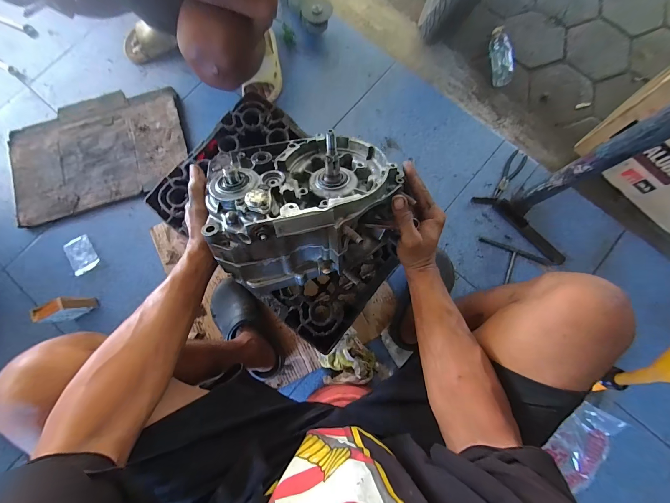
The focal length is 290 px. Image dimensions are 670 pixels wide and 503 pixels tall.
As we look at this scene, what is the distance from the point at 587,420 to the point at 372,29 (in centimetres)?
118.3

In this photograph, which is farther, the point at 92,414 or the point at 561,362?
the point at 561,362

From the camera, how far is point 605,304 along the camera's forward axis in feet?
0.954

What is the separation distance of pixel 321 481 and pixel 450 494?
115mm

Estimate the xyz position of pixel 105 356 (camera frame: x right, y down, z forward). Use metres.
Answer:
(-0.230, 0.105, 0.290)

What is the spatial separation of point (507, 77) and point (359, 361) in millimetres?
905

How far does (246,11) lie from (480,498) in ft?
2.418

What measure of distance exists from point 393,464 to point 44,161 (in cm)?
112.8

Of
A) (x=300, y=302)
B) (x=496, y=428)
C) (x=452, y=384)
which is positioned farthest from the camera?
(x=300, y=302)

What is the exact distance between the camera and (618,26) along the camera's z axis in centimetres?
89.5

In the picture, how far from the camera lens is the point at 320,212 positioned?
32.9 cm

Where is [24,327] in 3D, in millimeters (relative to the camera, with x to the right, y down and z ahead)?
(-819, 201, 765)

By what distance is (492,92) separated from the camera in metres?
0.863

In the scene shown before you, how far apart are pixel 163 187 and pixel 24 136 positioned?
701 millimetres

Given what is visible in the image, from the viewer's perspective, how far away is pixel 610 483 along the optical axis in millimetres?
707

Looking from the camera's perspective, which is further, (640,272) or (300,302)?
(640,272)

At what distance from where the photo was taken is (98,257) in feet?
2.573

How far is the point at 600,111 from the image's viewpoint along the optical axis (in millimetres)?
867

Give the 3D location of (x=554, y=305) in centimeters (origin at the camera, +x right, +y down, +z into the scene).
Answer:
(23.9, 5.8, 31.5)

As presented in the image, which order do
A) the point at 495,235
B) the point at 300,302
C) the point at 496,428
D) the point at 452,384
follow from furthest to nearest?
1. the point at 495,235
2. the point at 300,302
3. the point at 452,384
4. the point at 496,428

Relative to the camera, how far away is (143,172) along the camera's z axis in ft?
2.686

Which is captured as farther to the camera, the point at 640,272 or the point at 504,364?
the point at 640,272

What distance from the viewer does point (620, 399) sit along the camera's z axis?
684mm
